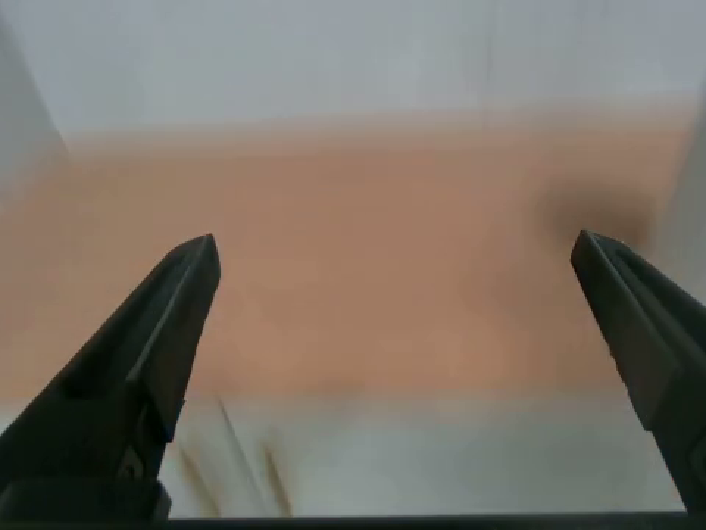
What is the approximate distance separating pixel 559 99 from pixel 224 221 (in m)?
0.60

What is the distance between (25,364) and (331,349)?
274 millimetres

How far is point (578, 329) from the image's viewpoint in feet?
1.34

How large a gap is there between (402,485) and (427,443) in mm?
111

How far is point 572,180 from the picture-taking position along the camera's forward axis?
1.952 feet

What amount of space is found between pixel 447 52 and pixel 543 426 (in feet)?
2.02

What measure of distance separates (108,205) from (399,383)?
0.46 m

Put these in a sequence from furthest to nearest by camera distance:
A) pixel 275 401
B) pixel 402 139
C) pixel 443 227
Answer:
1. pixel 402 139
2. pixel 443 227
3. pixel 275 401

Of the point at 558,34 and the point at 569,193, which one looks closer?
the point at 569,193

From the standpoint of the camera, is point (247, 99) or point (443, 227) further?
point (247, 99)

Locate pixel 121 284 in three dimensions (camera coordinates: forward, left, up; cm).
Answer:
(49.5, 24.1, -2.1)

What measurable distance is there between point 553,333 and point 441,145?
368 mm

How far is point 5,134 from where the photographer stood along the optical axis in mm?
788

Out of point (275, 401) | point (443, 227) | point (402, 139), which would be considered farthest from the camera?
point (402, 139)

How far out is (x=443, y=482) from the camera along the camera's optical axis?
0.54 m

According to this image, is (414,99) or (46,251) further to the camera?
(414,99)

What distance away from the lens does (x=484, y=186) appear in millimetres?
598

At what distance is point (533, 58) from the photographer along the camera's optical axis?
0.80 m

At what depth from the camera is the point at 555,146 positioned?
2.199ft

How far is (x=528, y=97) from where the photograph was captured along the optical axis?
82.4cm

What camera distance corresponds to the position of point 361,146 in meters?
0.70

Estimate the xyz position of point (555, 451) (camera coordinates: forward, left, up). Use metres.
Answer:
(0.483, -0.210, -0.193)

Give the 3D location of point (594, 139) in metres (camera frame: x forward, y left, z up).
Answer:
(0.680, -0.351, 0.183)
